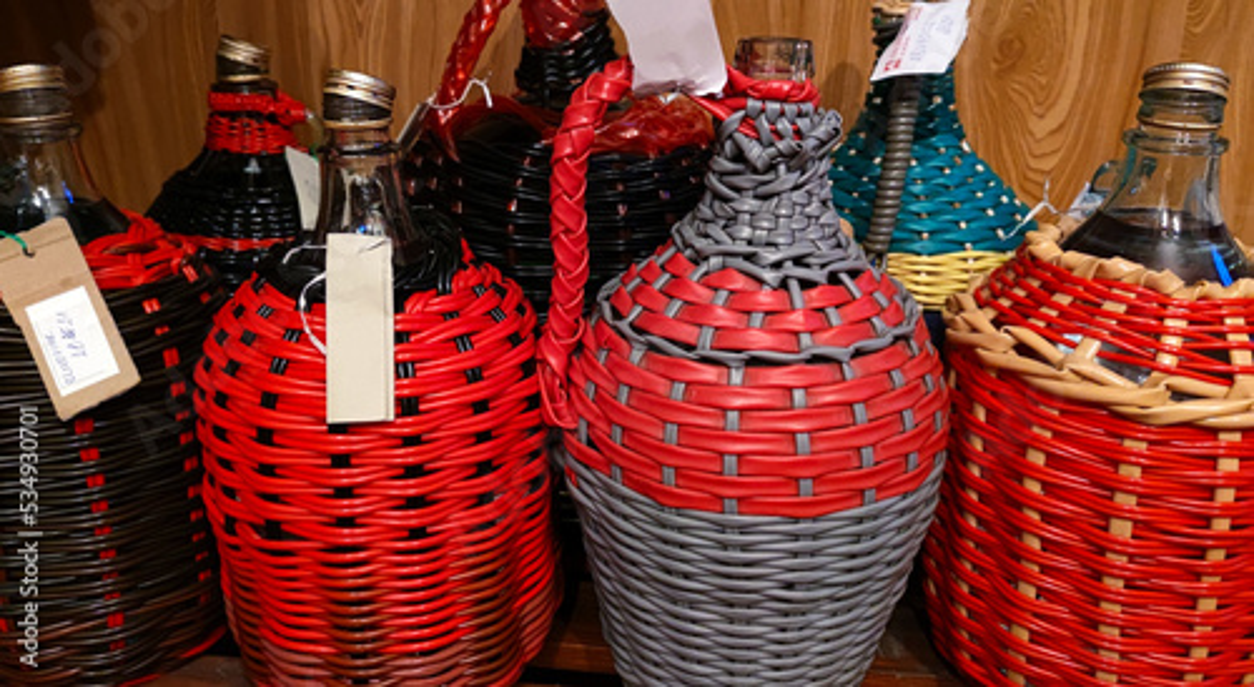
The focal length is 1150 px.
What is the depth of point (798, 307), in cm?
53.2
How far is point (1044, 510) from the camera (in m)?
0.572
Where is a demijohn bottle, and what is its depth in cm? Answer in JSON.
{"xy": [237, 169], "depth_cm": 75.5}
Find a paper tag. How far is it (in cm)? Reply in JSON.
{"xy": [359, 329], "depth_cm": 54.5}
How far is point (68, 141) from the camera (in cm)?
61.9
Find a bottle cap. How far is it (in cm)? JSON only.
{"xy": [1187, 78], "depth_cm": 54.7}
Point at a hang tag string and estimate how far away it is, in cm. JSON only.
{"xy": [304, 297], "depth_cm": 55.9}
